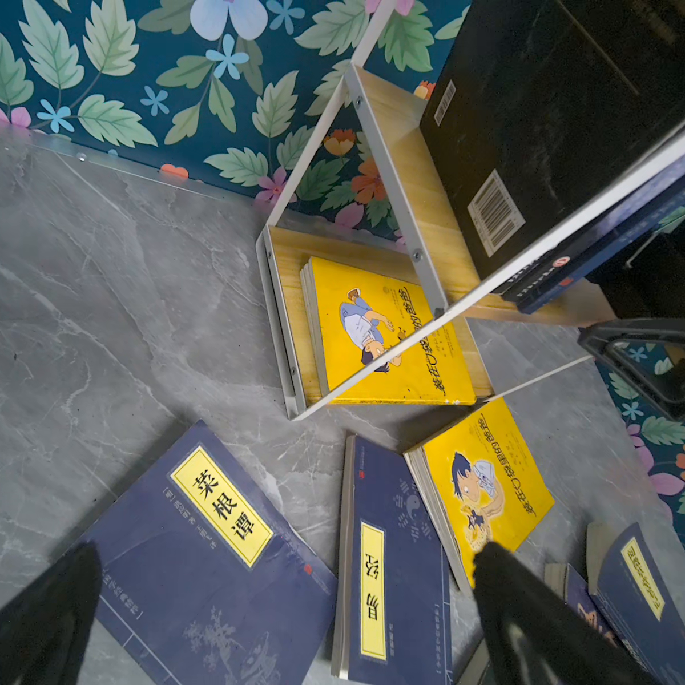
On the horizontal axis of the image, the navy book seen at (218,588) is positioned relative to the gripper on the left.
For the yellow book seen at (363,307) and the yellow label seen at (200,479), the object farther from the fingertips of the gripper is the yellow book.
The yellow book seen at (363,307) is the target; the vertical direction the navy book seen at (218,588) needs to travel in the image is up.
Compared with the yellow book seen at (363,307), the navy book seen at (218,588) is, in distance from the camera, closer.
